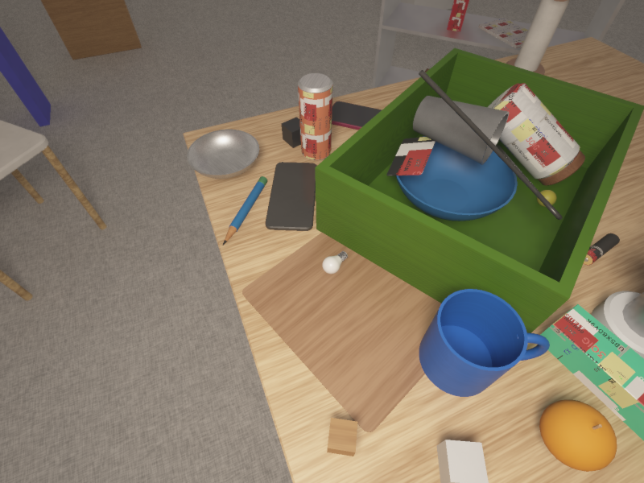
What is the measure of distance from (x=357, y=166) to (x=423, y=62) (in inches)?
92.86

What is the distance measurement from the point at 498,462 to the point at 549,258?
10.09 inches

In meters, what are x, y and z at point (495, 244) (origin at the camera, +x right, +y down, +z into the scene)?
(0.250, 0.004, 0.523)

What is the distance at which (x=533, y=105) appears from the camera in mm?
527

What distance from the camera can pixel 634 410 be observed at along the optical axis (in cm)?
36.5

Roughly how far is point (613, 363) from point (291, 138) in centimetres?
54.3

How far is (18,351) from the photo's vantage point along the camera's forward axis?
4.095 feet

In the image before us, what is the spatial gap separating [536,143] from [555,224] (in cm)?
12.5

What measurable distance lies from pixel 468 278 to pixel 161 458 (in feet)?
3.54

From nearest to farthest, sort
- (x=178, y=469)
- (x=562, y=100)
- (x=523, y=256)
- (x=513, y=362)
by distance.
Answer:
(x=513, y=362)
(x=523, y=256)
(x=562, y=100)
(x=178, y=469)

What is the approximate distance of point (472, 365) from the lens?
332 millimetres

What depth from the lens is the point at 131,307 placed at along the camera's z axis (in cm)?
135.0

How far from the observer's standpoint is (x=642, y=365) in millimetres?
378

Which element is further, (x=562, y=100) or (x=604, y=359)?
(x=562, y=100)

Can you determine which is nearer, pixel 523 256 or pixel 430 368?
pixel 430 368

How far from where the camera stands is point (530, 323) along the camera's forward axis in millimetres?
389

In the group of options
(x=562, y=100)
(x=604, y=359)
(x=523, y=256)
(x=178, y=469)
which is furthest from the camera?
(x=178, y=469)

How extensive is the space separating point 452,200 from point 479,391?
0.29 metres

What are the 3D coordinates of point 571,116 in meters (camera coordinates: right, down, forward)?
(0.403, -0.203, 0.587)

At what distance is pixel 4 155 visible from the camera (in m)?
1.17

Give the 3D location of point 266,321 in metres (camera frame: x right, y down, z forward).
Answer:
(-0.070, 0.100, 0.452)

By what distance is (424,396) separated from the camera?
0.40 m
